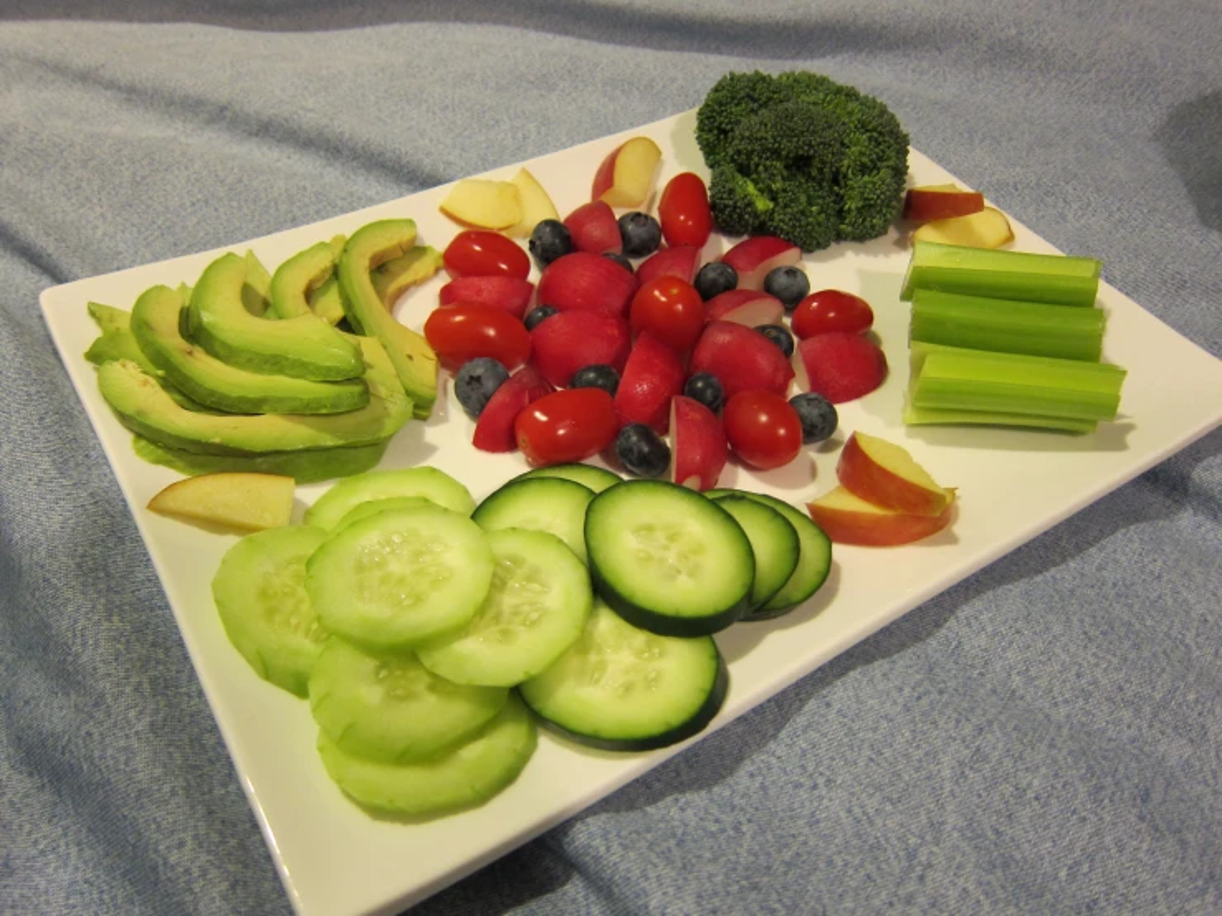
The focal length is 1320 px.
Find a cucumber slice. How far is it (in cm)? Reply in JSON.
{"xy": [440, 771], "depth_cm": 31.8}
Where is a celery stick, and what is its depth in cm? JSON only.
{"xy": [1002, 275], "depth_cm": 44.3}
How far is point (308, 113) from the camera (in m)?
0.555
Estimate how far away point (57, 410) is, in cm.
41.6
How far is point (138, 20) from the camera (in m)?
0.608
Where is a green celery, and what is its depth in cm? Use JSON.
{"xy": [1007, 326], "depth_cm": 43.0}
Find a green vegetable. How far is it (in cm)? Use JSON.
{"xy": [801, 159], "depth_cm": 48.4}
